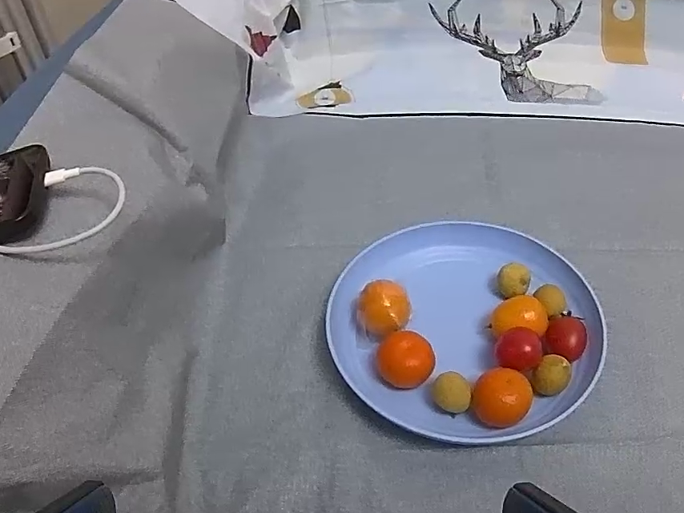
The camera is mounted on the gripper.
To put the deer-printed cloth at (571,41) dead centre, is aiming the camera a bit more to the left the correct fix? Answer: no
Which vertical edge of the frame is the closest one to the small yellow-green fruit at (451,391), right or left? Answer: right
